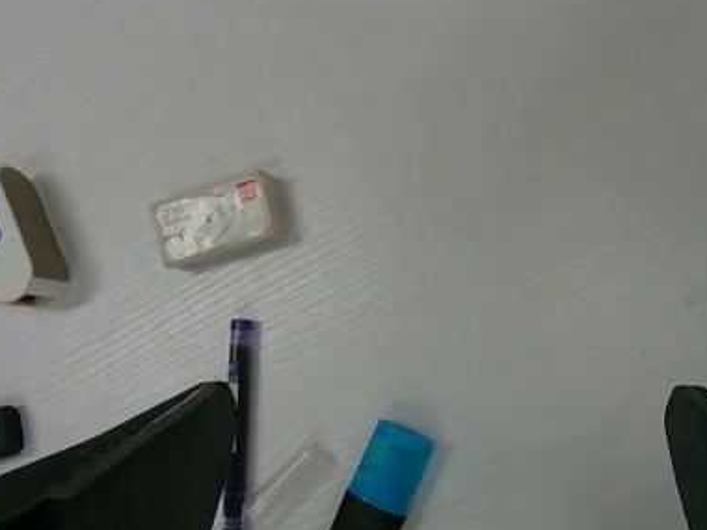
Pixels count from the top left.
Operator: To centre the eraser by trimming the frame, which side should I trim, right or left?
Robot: right
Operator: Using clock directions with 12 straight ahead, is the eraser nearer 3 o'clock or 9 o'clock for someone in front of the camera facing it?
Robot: 3 o'clock
